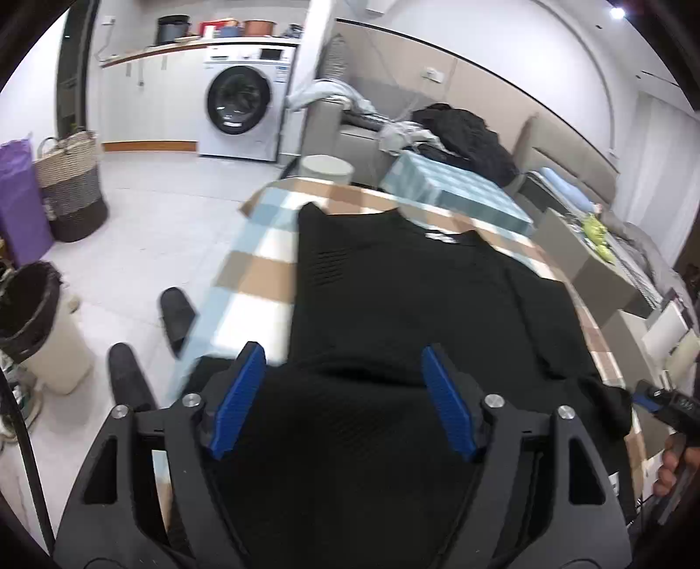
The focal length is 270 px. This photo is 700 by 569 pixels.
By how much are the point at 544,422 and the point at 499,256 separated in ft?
1.722

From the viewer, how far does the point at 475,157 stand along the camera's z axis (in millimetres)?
1639

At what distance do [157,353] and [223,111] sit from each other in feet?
5.766

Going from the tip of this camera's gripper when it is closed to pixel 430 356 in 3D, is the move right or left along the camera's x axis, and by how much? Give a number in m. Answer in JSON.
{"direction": "right", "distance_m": 0.035}

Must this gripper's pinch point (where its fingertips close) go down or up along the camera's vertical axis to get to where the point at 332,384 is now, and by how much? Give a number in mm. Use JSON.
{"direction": "down", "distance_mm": 47}

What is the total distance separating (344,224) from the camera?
0.433m

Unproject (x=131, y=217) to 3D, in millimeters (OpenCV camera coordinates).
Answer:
(-1141, -305, 1109)

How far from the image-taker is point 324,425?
0.165 meters

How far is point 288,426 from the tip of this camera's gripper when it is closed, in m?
0.081

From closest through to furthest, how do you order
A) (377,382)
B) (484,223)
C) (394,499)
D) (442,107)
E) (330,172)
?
(394,499) < (377,382) < (484,223) < (330,172) < (442,107)

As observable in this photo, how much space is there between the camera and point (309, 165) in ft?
5.057

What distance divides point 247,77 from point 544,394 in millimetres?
2139

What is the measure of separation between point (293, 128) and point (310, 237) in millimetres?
1753

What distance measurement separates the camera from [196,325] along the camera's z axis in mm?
248

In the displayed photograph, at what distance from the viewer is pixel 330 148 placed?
1677 millimetres

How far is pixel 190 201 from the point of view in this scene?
133.3cm

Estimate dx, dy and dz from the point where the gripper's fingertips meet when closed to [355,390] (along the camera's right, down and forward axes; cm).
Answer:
(1.1, 5.2, 5.8)

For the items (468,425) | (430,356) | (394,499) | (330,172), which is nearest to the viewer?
(468,425)

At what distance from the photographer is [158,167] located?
157.6 cm

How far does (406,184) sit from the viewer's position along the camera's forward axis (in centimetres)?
145.7

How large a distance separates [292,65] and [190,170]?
3.480 feet

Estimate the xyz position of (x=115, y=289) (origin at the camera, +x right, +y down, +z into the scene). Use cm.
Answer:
(-88.8, 6.2, 77.7)

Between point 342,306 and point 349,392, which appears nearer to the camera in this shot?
point 349,392

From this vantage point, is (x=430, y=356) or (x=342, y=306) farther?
(x=342, y=306)

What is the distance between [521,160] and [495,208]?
6.184 feet

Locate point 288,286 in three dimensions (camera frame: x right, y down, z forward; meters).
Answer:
(-0.065, 0.016, 0.324)

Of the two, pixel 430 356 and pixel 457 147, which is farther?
pixel 457 147
